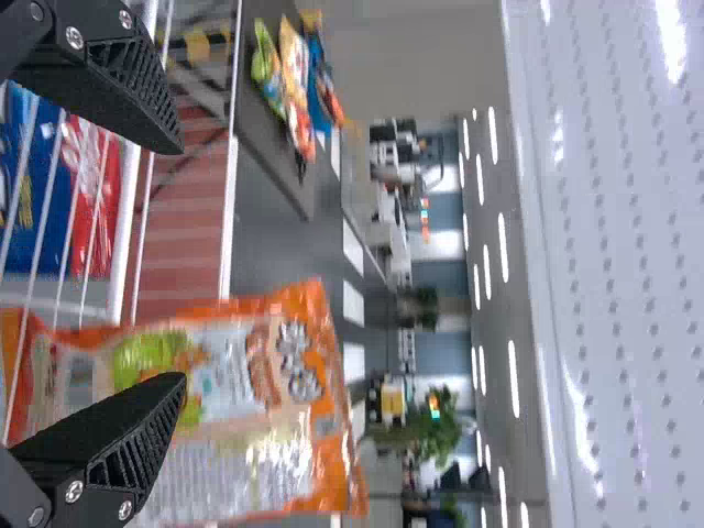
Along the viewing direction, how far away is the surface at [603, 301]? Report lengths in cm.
31 cm.
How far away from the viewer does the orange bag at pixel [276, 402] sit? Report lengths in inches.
11 in.
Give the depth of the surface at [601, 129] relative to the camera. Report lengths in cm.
34 cm.
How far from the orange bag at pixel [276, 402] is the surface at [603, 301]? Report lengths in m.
0.24 m.
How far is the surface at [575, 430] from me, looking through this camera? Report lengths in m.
0.29 m.
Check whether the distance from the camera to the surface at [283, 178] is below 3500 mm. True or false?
True.
